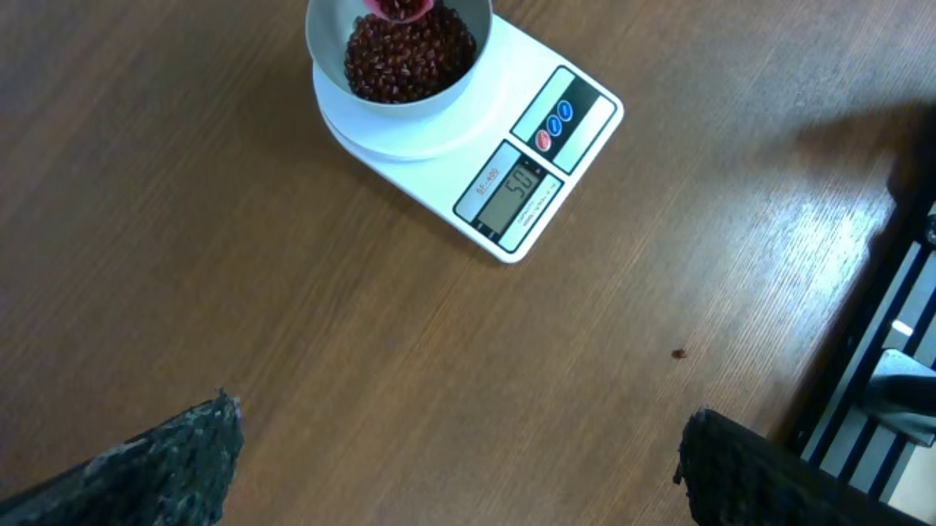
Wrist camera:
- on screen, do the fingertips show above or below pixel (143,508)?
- above
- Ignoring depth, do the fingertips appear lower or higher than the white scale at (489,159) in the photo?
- lower
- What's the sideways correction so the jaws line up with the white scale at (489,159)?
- right 1.5 cm
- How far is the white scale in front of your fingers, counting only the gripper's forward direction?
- 27.7 cm
